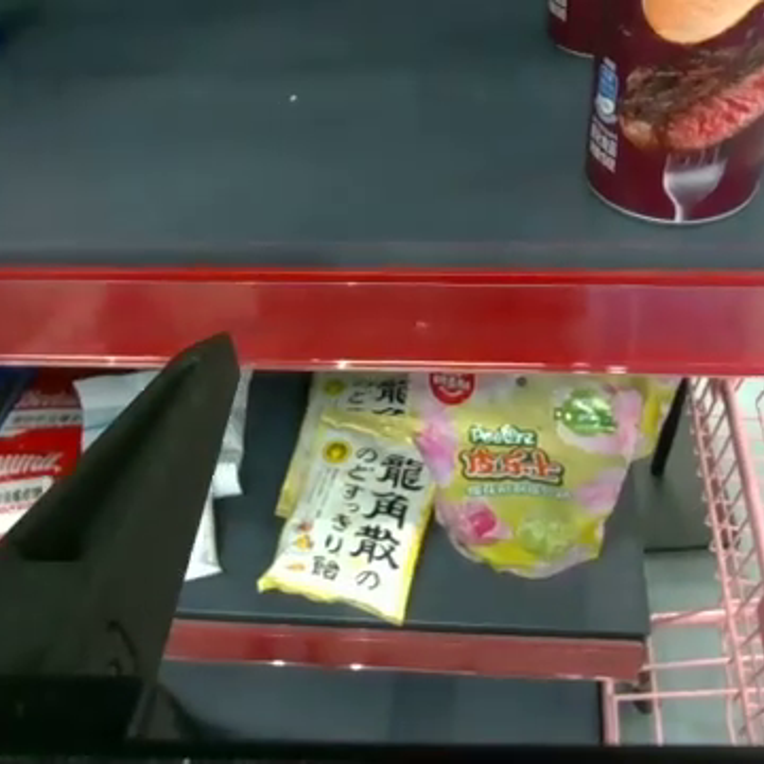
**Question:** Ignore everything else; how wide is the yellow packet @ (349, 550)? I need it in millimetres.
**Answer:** 116 millimetres.

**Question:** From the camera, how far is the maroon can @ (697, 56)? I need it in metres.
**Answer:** 0.207 metres.

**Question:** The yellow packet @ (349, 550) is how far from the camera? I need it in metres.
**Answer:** 0.604 metres.

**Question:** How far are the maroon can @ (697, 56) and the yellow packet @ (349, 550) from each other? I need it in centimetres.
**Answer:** 49.1 centimetres.

